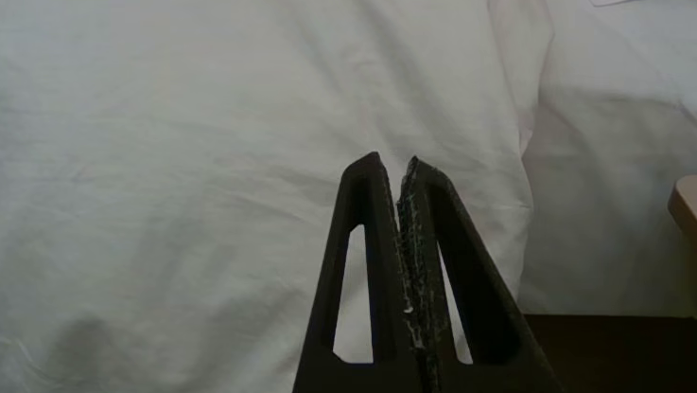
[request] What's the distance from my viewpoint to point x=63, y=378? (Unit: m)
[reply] about 0.402 m
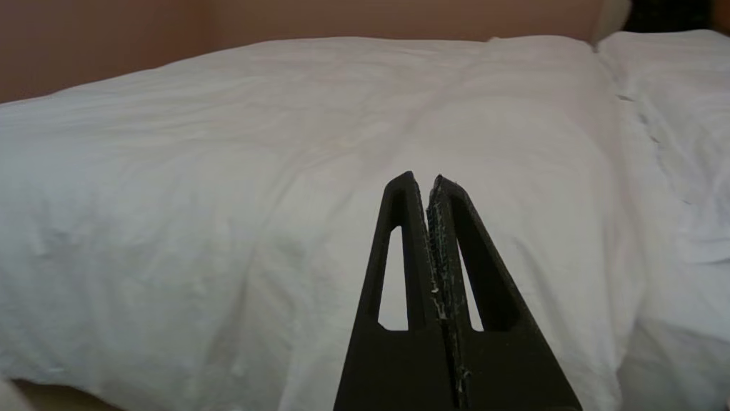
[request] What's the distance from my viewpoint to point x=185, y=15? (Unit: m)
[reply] about 2.878 m
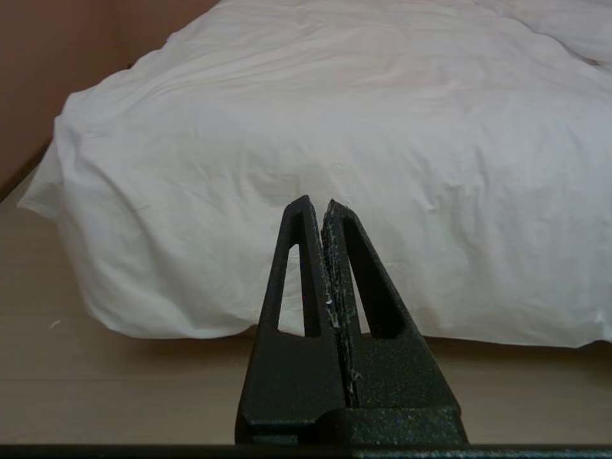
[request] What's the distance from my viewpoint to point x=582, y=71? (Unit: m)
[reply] about 1.022 m
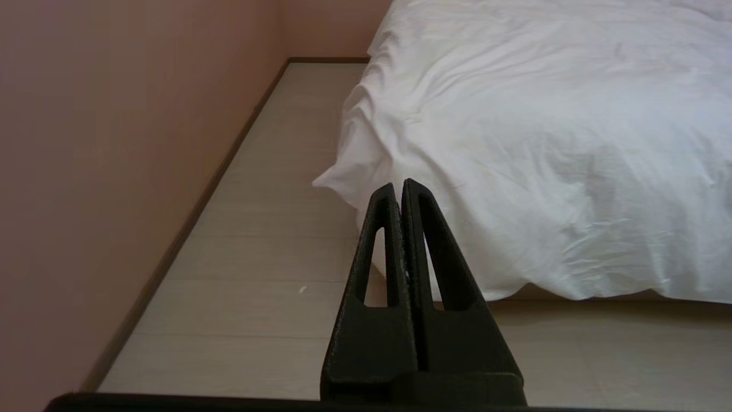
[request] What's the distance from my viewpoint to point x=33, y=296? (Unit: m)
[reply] about 0.723 m
